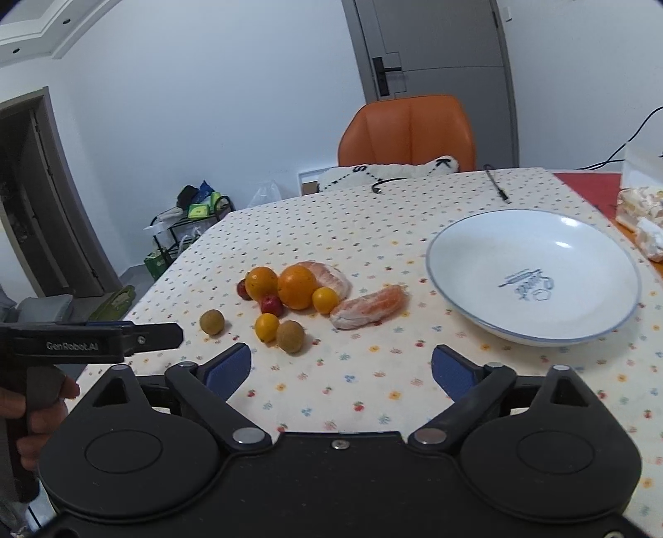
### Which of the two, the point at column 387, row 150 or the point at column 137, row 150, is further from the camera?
the point at column 137, row 150

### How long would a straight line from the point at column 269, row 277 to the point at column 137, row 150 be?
about 228.3 cm

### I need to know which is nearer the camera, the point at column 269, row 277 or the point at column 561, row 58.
the point at column 269, row 277

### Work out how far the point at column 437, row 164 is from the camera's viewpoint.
about 84.2 cm

